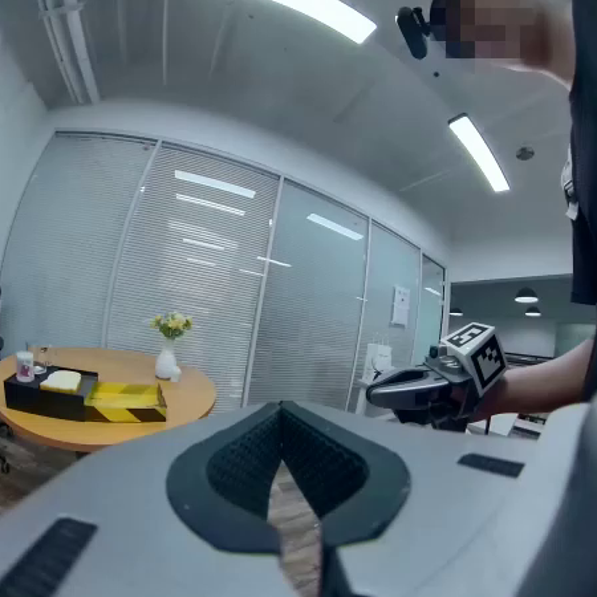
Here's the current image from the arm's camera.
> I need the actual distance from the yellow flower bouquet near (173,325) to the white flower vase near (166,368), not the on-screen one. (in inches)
The Euclidean distance from the yellow flower bouquet near (173,325) to the white flower vase near (166,368) measures 8.1in.
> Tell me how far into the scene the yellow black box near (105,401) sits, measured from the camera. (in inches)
From the viewpoint of this photo, the yellow black box near (105,401) is 19.9in away.
